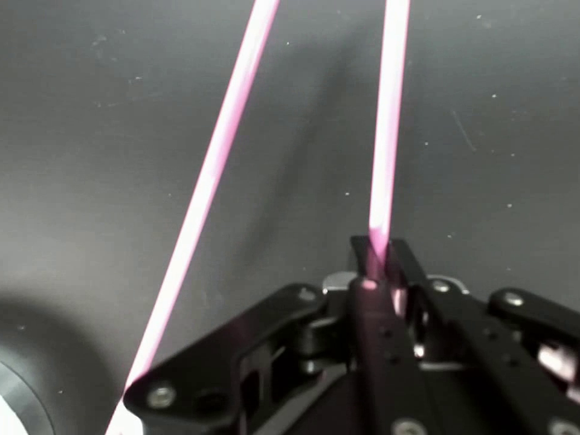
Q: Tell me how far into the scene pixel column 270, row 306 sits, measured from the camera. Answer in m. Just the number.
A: 0.115
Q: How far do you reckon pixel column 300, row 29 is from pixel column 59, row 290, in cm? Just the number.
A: 20.4
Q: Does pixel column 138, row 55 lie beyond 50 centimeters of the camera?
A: No
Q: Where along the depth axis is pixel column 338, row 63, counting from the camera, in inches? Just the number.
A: 8.9
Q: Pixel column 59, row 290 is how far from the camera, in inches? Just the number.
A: 10.6
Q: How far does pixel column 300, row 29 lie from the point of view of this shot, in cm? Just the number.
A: 22.4
